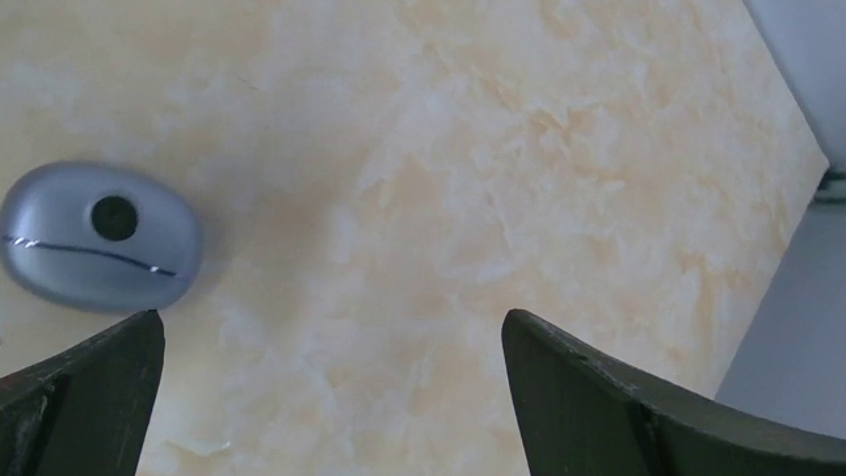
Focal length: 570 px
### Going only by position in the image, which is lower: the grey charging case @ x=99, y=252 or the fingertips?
the fingertips

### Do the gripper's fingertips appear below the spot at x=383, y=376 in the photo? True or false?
false

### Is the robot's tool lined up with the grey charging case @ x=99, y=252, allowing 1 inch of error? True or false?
false

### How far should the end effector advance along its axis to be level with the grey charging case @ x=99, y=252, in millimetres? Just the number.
31

